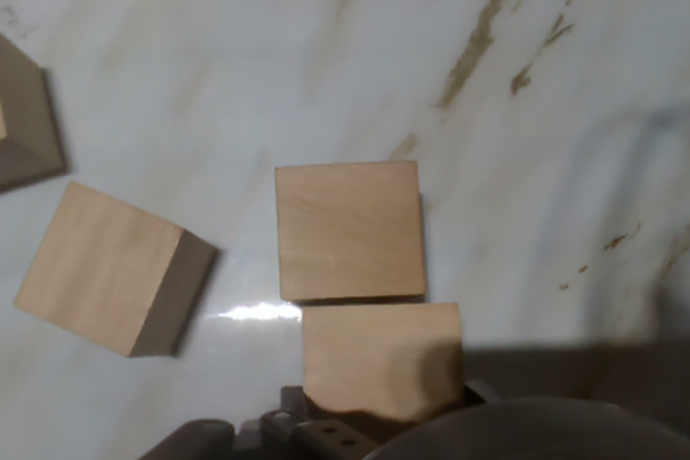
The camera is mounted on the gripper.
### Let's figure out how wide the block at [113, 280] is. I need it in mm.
65 mm

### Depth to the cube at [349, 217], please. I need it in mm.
It's about 218 mm away.

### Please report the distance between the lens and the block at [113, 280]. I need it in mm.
I'd say 226 mm.

